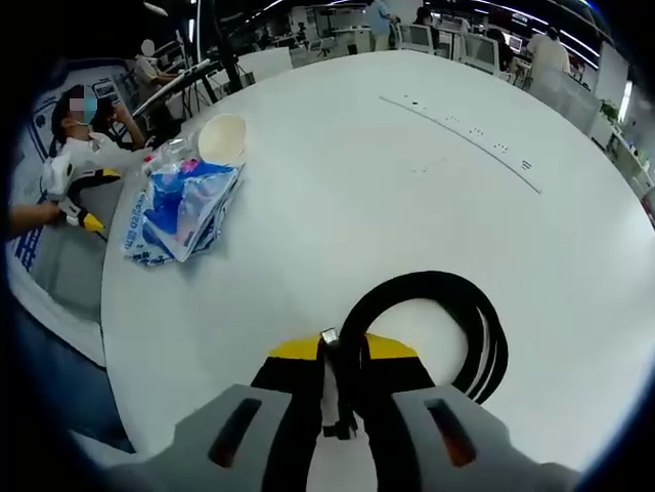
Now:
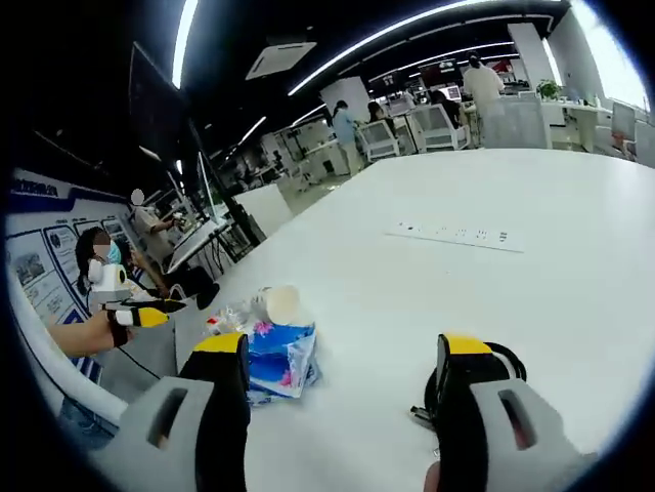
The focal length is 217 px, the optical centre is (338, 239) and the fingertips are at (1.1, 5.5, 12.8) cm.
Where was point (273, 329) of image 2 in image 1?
[198, 167]
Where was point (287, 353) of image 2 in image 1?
[183, 191]
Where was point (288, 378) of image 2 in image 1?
[176, 228]
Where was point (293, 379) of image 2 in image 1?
[182, 231]
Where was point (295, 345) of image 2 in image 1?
[198, 184]
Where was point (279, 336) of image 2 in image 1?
[196, 175]
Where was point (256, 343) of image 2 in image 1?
[174, 183]
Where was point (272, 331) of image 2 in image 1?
[196, 170]
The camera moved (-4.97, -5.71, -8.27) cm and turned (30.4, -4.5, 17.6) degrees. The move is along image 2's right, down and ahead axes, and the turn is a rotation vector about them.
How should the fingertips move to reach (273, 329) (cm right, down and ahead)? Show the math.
Match in image 1: (198, 167)
Lens distortion: too large to triangulate
Depth ≈ 30.7 cm
Right of the camera ≈ -10.1 cm
Down from the camera ≈ 14.0 cm
Offset = (right, down, depth) - fingertips = (-10.1, 14.0, 30.7) - (1.1, 5.5, 12.8) = (-11.2, 8.5, 17.9) cm
If I closed now, would that point be between the fingertips? no
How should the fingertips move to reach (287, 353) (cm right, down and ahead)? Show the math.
Match in image 1: (183, 191)
Lens distortion: too large to triangulate
Depth ≈ 22.6 cm
Right of the camera ≈ -6.1 cm
Down from the camera ≈ 13.4 cm
Offset = (right, down, depth) - fingertips = (-6.1, 13.4, 22.6) - (1.1, 5.5, 12.8) = (-7.2, 7.9, 9.8) cm
If I closed now, would that point be between the fingertips? no
